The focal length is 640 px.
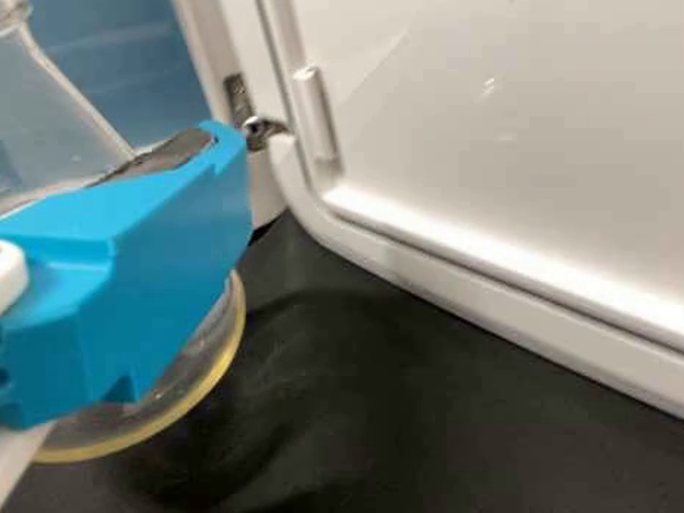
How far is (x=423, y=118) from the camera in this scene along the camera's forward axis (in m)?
0.21

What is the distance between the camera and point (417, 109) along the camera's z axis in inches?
8.14

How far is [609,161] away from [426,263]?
86 mm

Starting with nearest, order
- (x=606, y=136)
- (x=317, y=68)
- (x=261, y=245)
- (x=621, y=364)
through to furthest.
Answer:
(x=606, y=136), (x=621, y=364), (x=317, y=68), (x=261, y=245)

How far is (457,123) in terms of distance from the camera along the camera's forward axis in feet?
0.64

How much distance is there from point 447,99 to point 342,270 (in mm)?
107

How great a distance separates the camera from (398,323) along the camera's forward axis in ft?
0.81

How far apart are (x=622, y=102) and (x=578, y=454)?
3.95 inches

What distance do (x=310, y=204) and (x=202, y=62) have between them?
7.6 centimetres

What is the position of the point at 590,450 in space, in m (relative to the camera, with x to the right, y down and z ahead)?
(0.072, 0.056, 0.185)

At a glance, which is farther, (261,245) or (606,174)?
(261,245)

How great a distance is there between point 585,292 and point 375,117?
0.306 ft

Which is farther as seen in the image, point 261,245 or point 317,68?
point 261,245

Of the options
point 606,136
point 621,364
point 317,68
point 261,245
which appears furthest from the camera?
point 261,245

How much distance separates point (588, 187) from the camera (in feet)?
0.56

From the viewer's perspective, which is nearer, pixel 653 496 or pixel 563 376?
pixel 653 496

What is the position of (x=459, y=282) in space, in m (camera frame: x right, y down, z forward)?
(0.042, 0.009, 0.227)

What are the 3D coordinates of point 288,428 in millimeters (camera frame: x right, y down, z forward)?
(-18, 57, 217)

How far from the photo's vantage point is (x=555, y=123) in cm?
16.9

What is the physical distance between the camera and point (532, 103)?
17.1 cm

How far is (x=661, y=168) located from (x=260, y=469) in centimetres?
14.5

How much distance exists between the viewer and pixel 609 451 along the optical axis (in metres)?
0.18

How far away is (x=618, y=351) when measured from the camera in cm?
18.7
